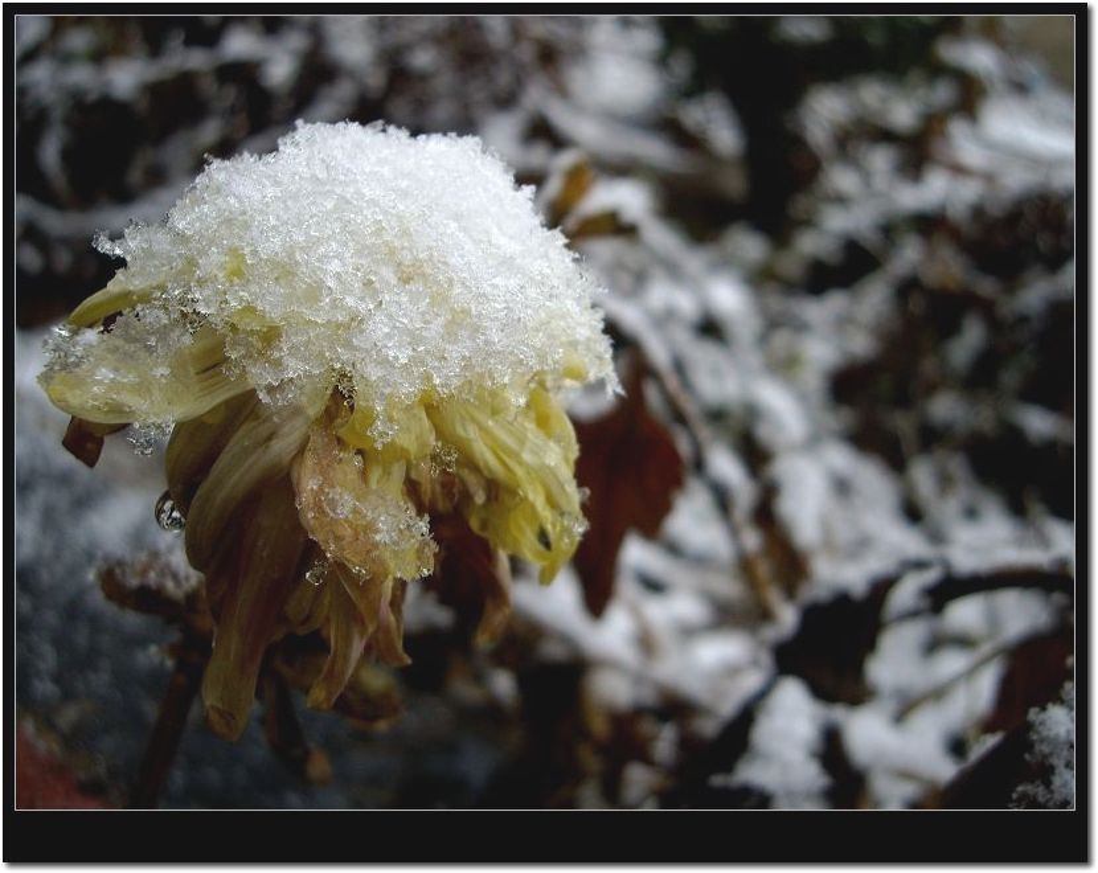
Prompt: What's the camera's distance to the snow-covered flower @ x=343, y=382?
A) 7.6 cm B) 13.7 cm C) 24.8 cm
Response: B

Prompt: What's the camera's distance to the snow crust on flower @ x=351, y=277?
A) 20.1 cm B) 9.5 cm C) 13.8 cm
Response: C

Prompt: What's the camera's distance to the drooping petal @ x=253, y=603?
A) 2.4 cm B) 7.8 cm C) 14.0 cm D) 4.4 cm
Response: C

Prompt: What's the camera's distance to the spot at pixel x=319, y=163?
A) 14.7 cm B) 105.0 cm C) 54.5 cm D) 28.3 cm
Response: A

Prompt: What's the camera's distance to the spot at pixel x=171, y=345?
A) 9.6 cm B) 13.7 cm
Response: B

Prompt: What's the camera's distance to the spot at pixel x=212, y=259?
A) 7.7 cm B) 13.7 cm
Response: B

